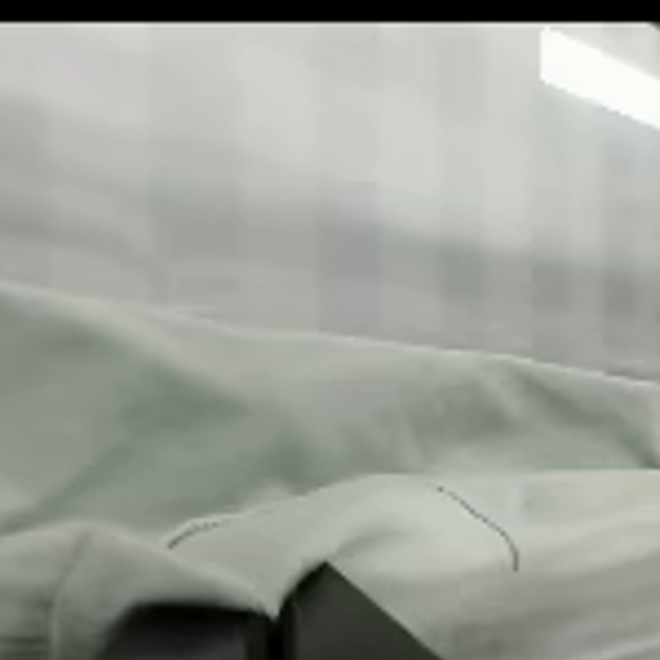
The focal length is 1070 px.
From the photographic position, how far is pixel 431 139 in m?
0.443

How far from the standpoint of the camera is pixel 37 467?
273 millimetres

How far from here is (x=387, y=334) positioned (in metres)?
0.411

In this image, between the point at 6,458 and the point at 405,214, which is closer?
the point at 6,458

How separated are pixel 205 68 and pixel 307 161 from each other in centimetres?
5.3

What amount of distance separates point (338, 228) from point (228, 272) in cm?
6.1

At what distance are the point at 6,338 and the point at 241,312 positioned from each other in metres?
0.095

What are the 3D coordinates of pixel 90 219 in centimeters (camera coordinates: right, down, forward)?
(-6.9, -3.2, 30.6)

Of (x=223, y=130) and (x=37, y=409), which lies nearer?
(x=37, y=409)

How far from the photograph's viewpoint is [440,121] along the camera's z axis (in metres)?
0.449

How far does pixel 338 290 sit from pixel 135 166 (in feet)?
0.326

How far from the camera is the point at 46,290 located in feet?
0.955

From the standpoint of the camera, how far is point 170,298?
32.7 centimetres

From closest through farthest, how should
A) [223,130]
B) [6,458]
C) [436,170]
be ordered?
1. [6,458]
2. [223,130]
3. [436,170]

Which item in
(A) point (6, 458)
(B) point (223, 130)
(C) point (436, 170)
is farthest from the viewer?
(C) point (436, 170)

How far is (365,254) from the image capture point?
0.404 m

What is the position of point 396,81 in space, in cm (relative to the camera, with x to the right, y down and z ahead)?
(2.6, -9.7, 42.7)

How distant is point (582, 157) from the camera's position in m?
0.546

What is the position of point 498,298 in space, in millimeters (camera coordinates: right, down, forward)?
(74, -14, 477)

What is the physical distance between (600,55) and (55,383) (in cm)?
39.1

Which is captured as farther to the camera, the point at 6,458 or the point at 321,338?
the point at 321,338

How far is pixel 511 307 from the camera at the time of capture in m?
0.485

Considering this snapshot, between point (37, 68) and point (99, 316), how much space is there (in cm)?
7.0
